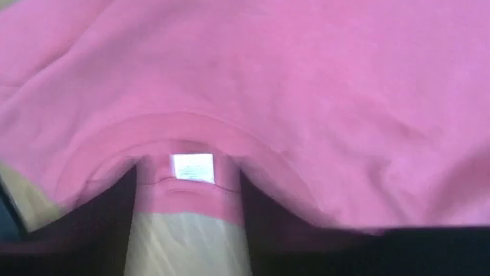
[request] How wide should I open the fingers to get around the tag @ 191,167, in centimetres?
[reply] 1.9 cm
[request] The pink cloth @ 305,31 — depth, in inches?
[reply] 9.3 in
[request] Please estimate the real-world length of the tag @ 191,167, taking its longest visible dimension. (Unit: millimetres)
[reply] 28 mm
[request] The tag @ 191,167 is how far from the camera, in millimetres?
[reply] 268 mm
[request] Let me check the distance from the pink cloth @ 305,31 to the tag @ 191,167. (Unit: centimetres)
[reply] 11.8 cm
